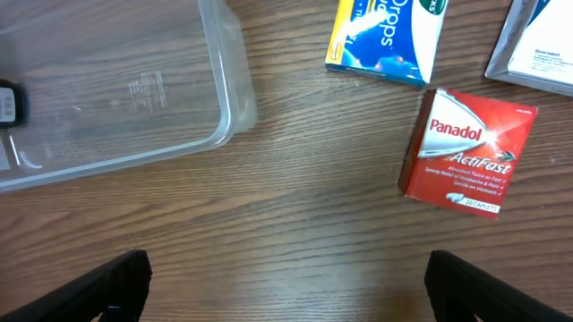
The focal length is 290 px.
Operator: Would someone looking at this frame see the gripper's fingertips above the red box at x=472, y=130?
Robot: No.
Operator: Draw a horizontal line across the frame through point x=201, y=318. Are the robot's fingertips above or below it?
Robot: In the frame, the robot's fingertips are above point x=201, y=318.
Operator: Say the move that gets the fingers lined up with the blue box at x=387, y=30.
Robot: Roughly 0.076 meters right and 0.069 meters up.
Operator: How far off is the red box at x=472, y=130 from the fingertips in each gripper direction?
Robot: 0.139 meters right, 0.003 meters up and 0.133 meters forward, gripper frame.
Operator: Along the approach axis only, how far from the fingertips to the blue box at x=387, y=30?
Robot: 0.165 meters more.
